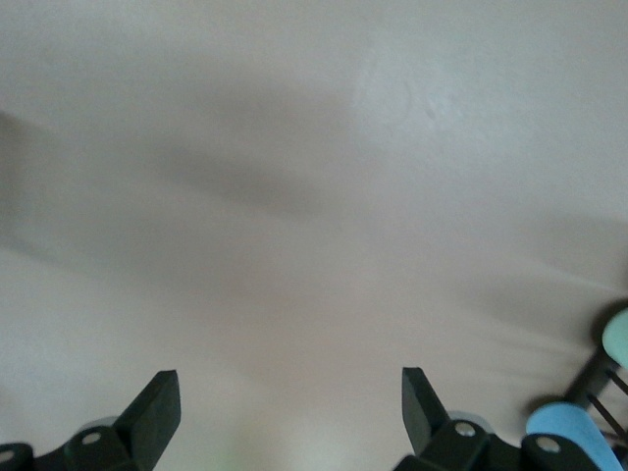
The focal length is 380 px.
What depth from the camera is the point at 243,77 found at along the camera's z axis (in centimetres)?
37.0

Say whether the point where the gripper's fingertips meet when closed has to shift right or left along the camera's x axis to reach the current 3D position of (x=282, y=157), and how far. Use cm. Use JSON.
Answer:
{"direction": "left", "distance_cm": 2.5}

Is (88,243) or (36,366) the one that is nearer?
(88,243)

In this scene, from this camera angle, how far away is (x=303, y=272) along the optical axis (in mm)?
440

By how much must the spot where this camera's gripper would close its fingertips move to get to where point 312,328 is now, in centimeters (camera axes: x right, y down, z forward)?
(0.6, 5.2, 30.2)

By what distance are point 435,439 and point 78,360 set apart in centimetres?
55.1

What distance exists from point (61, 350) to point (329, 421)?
1.226ft

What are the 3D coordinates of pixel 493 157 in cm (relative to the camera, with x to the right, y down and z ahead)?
(17.9, -8.1, 38.2)

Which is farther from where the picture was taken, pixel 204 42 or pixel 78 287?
pixel 78 287

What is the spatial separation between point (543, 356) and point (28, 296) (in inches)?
25.44

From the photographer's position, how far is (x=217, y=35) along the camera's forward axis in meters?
0.358

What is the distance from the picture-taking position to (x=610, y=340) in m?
0.425

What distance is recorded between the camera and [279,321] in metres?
0.466

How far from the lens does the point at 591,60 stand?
0.346m

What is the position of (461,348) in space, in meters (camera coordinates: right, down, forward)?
(0.178, 0.137, 0.464)

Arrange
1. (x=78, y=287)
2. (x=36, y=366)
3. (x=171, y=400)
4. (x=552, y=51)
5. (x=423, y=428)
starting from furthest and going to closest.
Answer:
(x=36, y=366) → (x=78, y=287) → (x=552, y=51) → (x=171, y=400) → (x=423, y=428)

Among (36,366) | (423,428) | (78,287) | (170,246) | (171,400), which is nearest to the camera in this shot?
(423,428)

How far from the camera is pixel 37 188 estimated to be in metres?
0.425

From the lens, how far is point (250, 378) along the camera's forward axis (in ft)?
1.641

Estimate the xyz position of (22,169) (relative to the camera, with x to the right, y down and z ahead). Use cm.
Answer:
(-32.7, -7.5, 41.7)

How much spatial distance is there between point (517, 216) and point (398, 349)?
0.684 feet

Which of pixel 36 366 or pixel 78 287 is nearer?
pixel 78 287

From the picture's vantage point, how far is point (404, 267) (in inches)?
16.94

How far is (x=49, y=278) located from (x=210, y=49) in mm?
341

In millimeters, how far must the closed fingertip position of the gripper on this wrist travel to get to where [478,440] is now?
84

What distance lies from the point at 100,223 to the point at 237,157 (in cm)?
18.3

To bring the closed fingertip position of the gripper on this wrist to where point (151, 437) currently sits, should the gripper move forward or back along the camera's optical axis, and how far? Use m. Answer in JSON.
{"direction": "back", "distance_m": 0.040}
